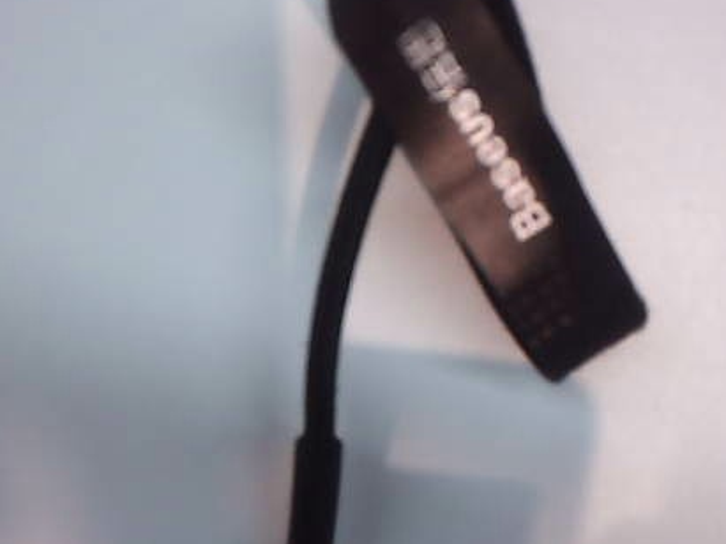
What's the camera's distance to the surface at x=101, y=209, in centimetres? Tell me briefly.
That's 9.8cm.
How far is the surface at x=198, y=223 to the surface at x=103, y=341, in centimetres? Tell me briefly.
Looks like 2.1cm.
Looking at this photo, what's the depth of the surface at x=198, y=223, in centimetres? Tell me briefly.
I'd estimate 9.8cm.
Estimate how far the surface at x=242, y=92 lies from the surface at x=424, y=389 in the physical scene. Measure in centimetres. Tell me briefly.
Somewhere around 4.2cm.
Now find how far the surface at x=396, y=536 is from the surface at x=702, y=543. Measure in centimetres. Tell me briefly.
Somewhere around 3.8cm.
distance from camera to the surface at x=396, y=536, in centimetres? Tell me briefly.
That's 10.5cm.
